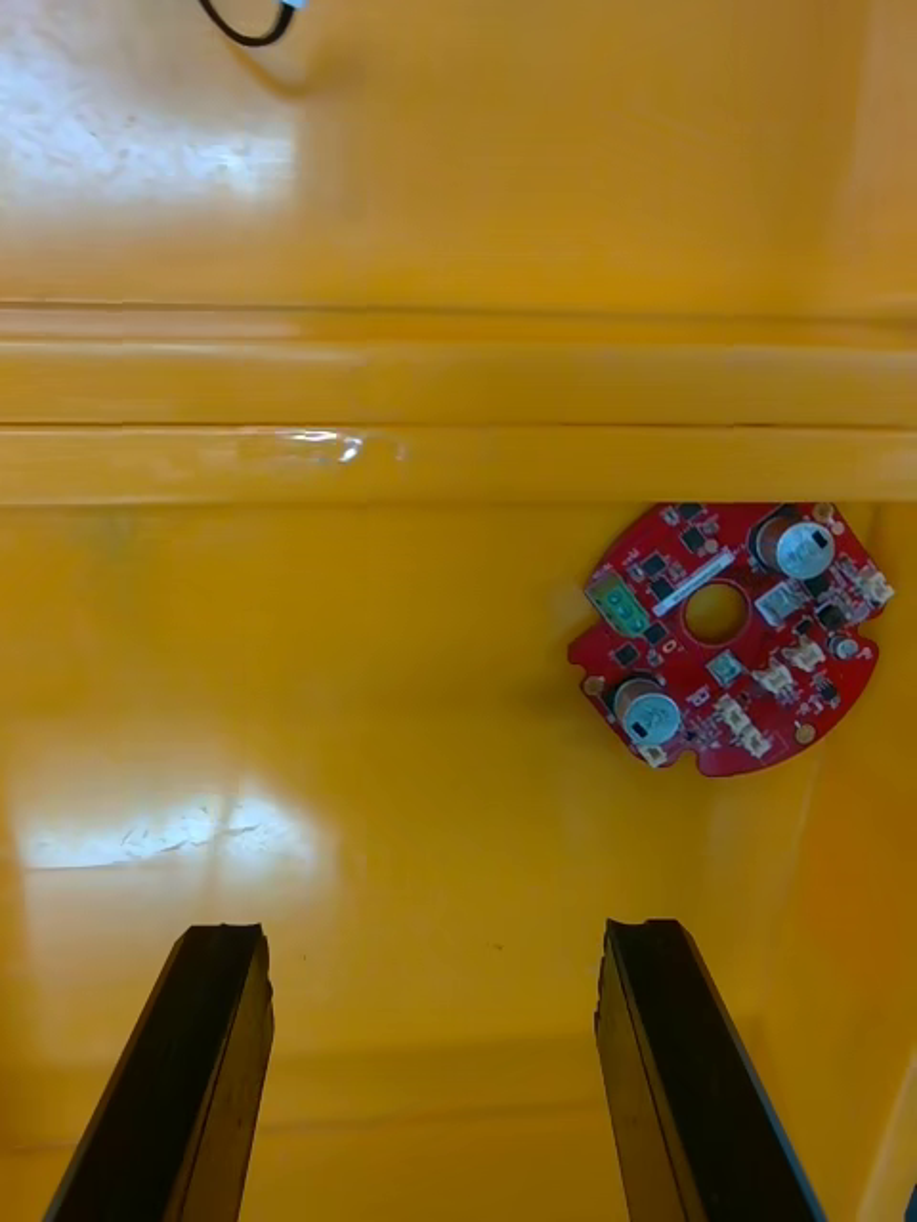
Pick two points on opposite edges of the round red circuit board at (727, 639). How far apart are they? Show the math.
Real span ≈ 9.0 cm
Opposite edges: (573, 642), (866, 638)
Span in pixels = √((866 - 573)² + (642 - 638)²) = 293 px
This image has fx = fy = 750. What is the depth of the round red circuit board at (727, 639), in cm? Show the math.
Depth = focal length · real span / span in pixels = 750 · 9.0 / 293 = 23.0 cm
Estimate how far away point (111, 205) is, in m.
0.179
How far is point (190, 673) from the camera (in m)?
0.224
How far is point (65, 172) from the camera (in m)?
0.176
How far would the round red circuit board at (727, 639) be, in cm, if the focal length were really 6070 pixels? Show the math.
Depth = focal length · real span / span in pixels = 6070 · 9.0 / 293 = 186.5 cm
